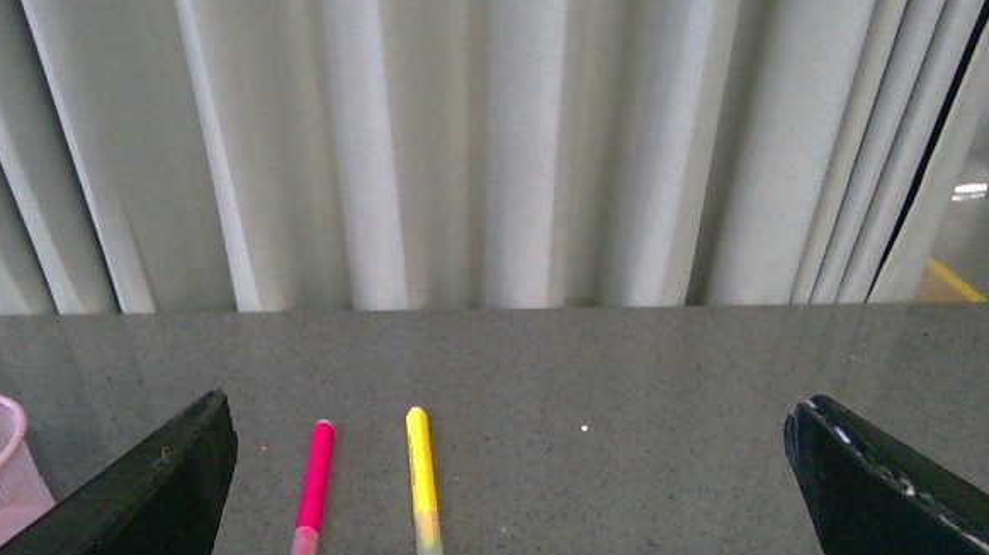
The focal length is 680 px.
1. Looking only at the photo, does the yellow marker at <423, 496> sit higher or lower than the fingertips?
Lower.
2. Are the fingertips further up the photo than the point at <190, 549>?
Yes.
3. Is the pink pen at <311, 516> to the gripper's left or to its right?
Left.
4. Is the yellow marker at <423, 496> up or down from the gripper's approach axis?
Down.
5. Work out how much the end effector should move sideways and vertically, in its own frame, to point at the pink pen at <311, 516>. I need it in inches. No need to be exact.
Left: 4 in; down: 11 in.
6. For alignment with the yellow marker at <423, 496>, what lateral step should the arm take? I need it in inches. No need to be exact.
Left: 1 in.
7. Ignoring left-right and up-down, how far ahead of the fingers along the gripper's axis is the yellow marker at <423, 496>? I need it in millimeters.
235 mm.
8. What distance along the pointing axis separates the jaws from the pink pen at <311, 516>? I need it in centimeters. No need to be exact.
22 cm.
